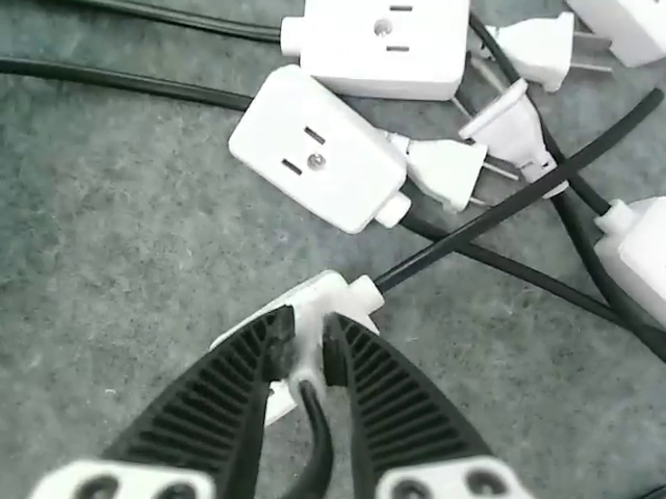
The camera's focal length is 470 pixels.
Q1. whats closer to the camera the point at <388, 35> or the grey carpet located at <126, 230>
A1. The point at <388, 35>.

